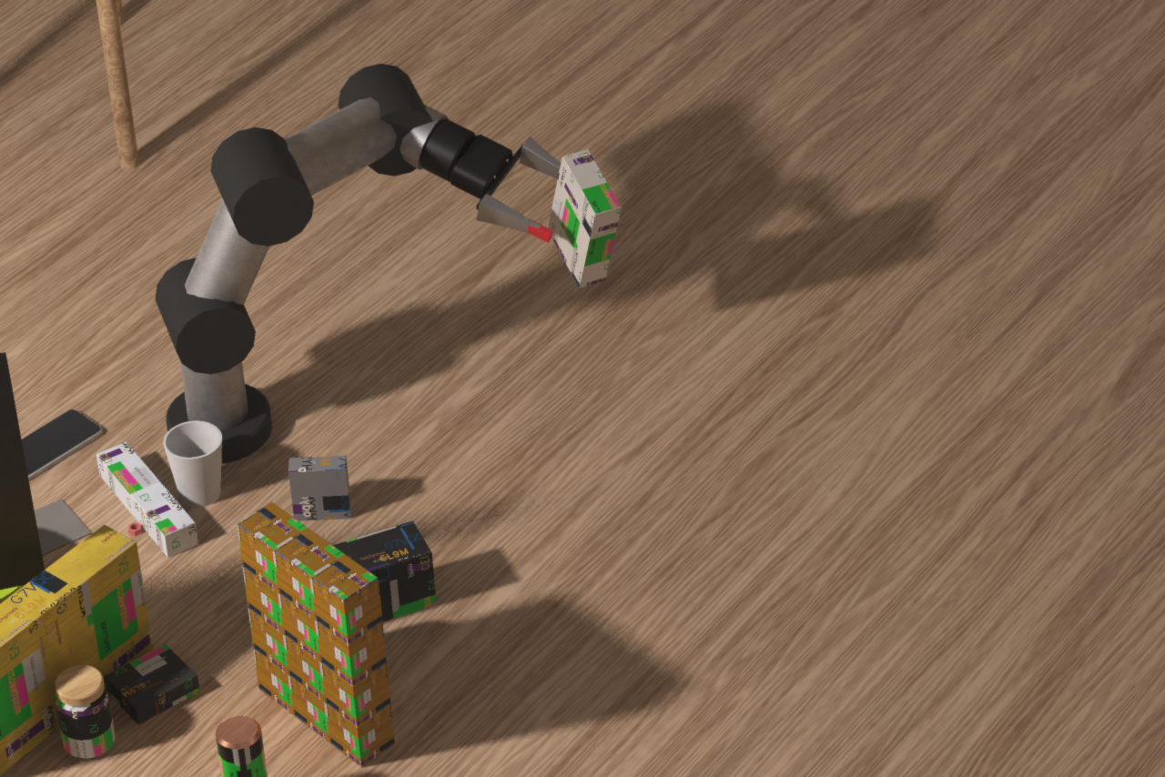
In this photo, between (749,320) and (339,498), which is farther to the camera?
(749,320)

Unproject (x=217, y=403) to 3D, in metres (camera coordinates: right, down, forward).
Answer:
(-0.475, 0.020, 4.609)

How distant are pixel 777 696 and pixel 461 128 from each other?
91.3 cm

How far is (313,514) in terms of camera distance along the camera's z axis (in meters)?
4.54

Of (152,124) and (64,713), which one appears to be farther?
(152,124)

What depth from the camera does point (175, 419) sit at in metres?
4.66

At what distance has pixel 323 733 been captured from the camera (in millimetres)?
4234

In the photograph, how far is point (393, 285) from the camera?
492.3 cm

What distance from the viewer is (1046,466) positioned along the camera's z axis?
4578 mm

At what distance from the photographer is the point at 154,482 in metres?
4.56

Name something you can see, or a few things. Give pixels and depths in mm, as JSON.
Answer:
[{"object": "box", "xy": [319, 488], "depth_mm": 4512}]

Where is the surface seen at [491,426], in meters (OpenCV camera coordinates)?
(-0.121, 0.050, 4.680)

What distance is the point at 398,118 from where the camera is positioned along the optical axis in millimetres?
4644

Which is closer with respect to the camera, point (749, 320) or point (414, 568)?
point (414, 568)

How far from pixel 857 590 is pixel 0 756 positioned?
1.07 metres

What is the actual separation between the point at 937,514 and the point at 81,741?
112.4 cm

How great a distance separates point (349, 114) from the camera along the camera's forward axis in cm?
461.1

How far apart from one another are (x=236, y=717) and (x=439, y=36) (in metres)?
1.61
